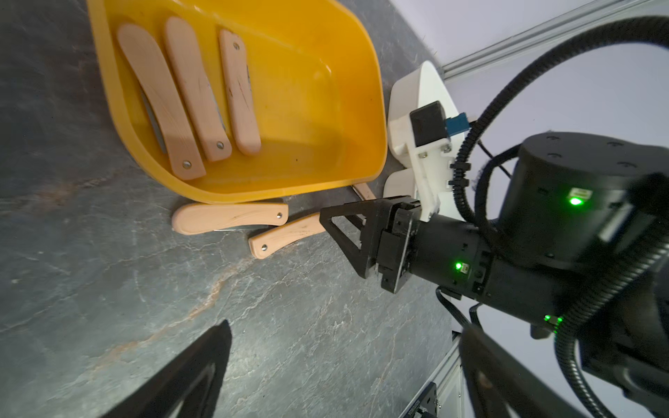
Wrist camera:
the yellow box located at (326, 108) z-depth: 30 cm.
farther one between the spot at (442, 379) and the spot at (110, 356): The spot at (442, 379).
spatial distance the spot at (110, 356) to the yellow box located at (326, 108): 29 cm.
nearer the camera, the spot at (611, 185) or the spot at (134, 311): The spot at (611, 185).
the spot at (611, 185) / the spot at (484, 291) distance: 8 cm.
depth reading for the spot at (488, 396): 8 cm.
